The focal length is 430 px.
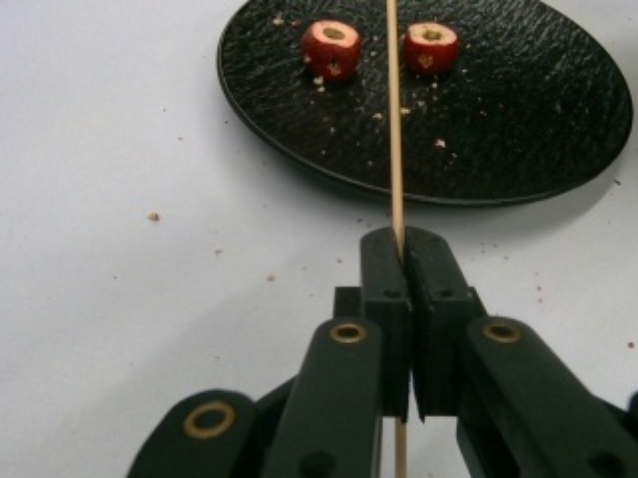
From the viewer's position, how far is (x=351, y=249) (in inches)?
6.79

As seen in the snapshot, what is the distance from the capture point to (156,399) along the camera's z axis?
13.9 centimetres

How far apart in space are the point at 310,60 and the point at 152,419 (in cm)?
16.9

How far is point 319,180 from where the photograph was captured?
0.638 ft

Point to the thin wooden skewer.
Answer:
[393, 120]

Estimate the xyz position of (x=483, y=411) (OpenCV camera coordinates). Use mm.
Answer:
(26, 27, 66)

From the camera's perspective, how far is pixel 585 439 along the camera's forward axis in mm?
47

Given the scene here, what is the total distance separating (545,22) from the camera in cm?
24.8

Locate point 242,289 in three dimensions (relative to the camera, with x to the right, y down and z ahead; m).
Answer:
(-0.028, 0.019, 0.162)

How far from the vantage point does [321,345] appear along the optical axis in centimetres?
6.9

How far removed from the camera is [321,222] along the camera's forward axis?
0.181m

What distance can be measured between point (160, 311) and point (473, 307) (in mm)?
117

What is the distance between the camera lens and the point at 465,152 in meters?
0.191

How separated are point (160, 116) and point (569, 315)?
0.203 metres

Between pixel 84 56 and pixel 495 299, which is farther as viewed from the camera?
pixel 84 56

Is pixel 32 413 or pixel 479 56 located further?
pixel 479 56

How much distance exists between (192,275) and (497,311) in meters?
0.114

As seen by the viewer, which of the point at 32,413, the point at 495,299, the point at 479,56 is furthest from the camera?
the point at 479,56
